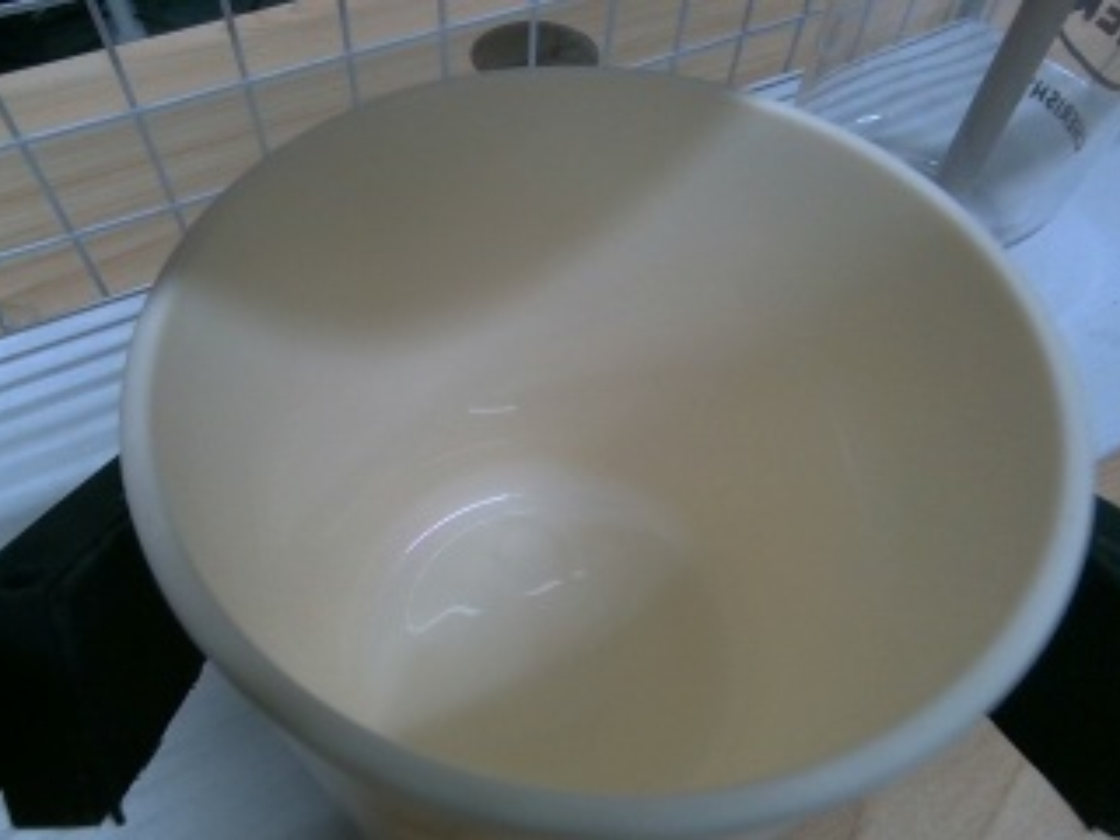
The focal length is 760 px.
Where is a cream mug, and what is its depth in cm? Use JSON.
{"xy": [610, 460], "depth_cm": 13.5}
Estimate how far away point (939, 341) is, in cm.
8.3
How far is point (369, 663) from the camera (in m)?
0.116
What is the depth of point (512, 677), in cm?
11.6
